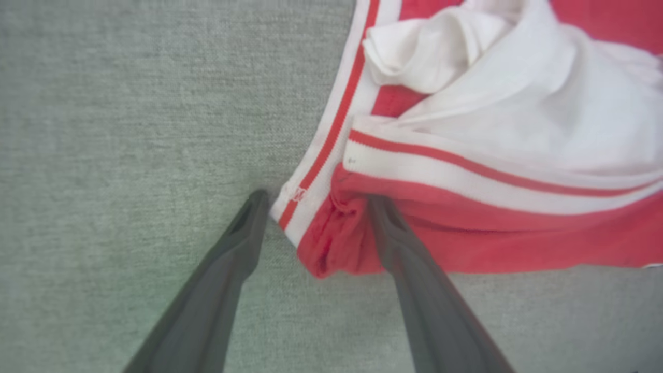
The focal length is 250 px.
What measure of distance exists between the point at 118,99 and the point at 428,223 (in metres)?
0.119

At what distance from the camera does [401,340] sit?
0.115m

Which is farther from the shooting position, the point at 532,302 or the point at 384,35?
the point at 532,302

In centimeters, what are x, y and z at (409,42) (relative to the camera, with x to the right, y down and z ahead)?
(2.6, -4.5, 8.4)

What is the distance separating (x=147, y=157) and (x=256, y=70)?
1.88 inches

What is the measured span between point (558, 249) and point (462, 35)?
0.105 meters

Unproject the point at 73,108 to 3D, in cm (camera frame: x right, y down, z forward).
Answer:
(-8.6, -2.3, 8.1)

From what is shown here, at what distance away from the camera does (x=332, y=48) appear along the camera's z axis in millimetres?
90

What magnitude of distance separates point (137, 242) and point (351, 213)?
78mm

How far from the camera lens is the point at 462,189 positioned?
8.7cm

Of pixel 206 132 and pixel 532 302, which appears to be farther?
pixel 532 302

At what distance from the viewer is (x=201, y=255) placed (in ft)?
0.304

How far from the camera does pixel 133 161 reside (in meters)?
0.085

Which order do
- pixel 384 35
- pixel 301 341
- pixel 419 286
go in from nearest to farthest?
pixel 419 286, pixel 384 35, pixel 301 341

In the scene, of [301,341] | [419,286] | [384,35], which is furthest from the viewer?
[301,341]

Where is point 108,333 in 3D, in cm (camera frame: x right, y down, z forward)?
(-8.5, 6.0, 9.2)

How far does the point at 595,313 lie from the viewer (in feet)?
0.430

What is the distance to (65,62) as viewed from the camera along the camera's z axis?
0.259 ft

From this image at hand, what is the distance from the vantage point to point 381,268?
10.3cm

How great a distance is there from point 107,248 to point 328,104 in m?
0.094

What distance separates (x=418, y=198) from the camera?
89 mm

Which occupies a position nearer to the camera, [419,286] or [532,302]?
[419,286]

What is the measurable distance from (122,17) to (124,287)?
0.094 m
